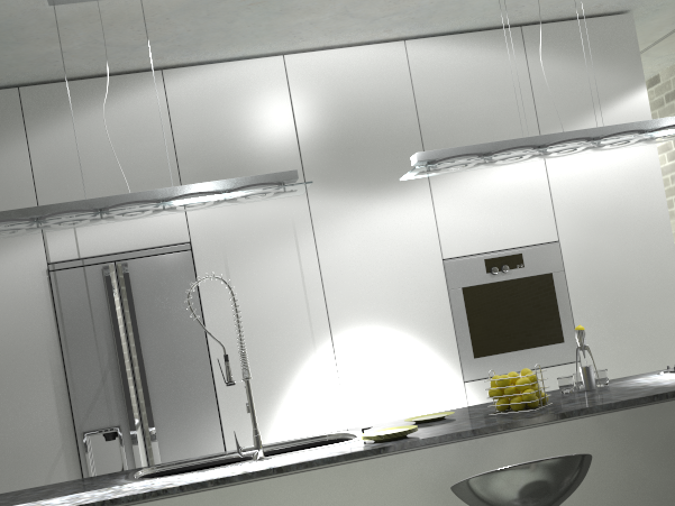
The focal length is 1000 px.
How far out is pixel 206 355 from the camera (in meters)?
5.28

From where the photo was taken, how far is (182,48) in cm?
523

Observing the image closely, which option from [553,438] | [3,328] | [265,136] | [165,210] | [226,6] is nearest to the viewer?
[553,438]

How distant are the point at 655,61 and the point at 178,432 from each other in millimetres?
4559

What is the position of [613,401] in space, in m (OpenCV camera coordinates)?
(1.04, 0.56, 3.73)

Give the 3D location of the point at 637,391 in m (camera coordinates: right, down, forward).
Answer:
(1.19, 0.55, 3.95)

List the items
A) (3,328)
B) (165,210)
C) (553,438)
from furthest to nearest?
(3,328) > (165,210) > (553,438)

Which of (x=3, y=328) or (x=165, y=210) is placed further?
(x=3, y=328)

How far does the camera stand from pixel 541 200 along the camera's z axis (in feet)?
18.9

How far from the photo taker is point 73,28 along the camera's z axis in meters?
4.65

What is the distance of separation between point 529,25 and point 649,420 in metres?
2.96

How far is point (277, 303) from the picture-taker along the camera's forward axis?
5424 mm

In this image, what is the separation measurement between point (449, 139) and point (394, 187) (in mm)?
429

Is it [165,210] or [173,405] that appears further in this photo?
[173,405]

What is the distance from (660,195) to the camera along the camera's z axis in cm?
589

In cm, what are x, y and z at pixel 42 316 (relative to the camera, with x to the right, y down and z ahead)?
(-155, 34, 520)

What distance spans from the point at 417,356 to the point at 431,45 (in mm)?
1766

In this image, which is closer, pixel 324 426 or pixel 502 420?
pixel 502 420

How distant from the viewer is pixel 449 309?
559 centimetres

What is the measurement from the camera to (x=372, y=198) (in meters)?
5.58

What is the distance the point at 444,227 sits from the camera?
5.64 m

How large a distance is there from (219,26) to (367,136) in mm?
1090

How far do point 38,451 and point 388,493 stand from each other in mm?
2376
